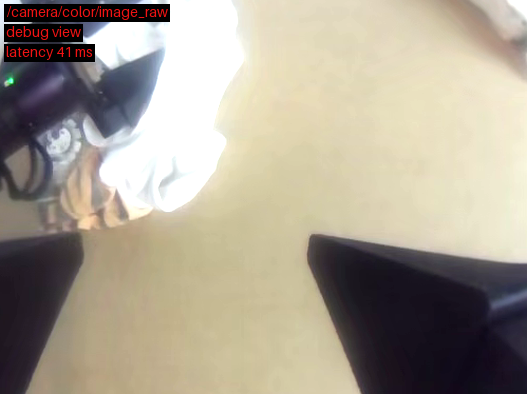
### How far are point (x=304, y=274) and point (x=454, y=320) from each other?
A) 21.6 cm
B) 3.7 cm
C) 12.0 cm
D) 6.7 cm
A

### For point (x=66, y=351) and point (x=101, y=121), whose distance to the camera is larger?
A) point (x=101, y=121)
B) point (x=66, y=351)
B

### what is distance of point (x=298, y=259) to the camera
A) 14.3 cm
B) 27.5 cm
B

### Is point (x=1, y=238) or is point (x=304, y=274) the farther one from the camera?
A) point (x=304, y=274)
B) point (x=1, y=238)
B

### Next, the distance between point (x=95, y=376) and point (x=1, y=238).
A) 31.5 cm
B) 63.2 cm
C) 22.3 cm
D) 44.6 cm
A

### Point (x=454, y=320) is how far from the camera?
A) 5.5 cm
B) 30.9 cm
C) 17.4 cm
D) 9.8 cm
A

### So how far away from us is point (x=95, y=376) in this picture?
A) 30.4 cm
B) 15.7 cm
A

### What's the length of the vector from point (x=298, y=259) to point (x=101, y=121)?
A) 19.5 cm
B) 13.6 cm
A

